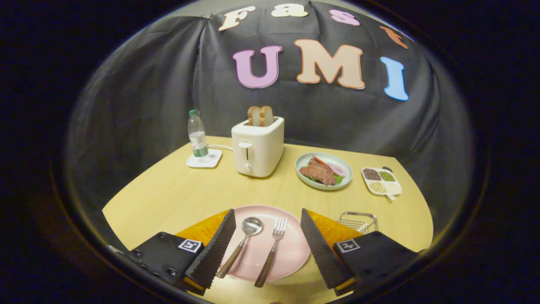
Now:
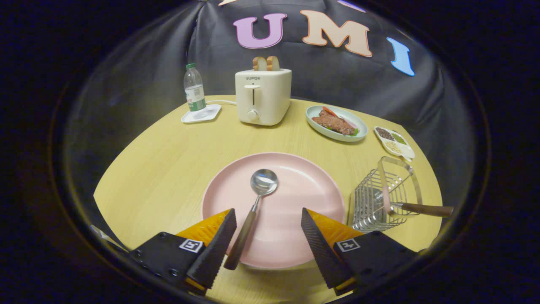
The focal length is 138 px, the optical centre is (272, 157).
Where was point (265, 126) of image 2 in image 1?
[258, 178]
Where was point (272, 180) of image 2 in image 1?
[258, 226]
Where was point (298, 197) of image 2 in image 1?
[279, 237]
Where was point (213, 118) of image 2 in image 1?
[214, 165]
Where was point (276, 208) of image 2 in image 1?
[260, 244]
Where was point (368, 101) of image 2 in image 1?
[361, 137]
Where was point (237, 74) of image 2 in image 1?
[233, 130]
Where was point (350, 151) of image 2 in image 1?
[331, 198]
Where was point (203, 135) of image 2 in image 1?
[206, 182]
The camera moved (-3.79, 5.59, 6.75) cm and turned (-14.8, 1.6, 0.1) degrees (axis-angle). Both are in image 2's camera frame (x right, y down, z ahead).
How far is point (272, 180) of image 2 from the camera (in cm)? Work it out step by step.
In image 1: (258, 226)
Lens distortion: too large to triangulate
Depth ≈ 22.9 cm
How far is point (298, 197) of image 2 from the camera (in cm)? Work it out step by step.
In image 1: (279, 237)
Lens distortion: too large to triangulate
Depth ≈ 21.1 cm
